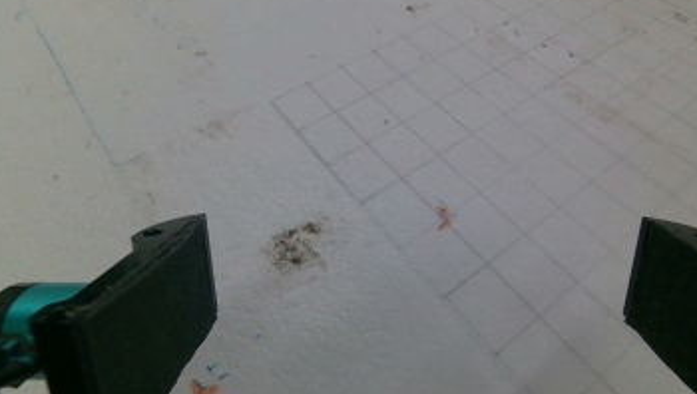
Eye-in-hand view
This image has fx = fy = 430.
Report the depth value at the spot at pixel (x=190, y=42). roughly 23.1 centimeters
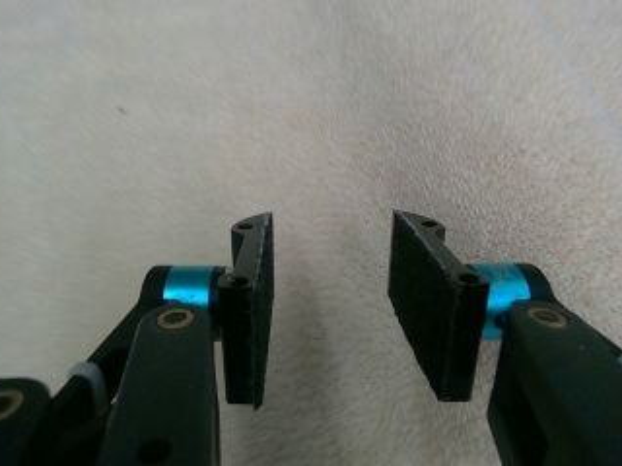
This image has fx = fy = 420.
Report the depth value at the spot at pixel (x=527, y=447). roughly 6.7 centimeters
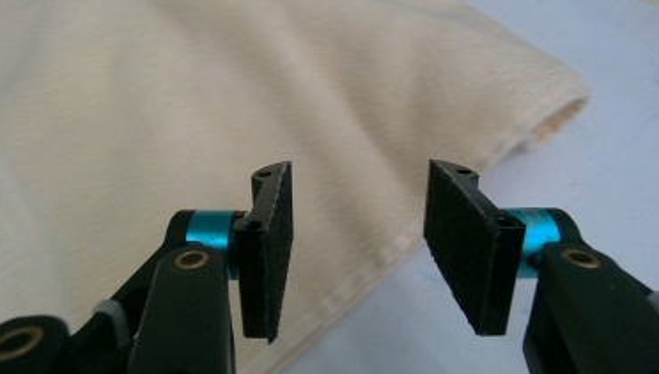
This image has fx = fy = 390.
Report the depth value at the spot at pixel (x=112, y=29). roughly 21.3 centimeters
